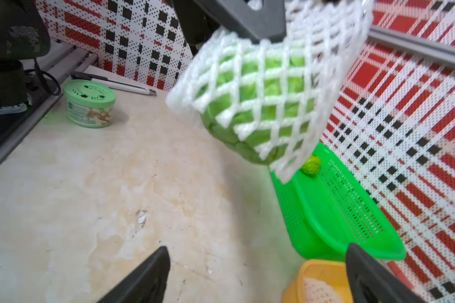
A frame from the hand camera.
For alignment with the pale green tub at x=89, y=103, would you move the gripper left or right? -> Left
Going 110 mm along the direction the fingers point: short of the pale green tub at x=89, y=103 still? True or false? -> True
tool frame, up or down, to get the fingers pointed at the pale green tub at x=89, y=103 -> Up
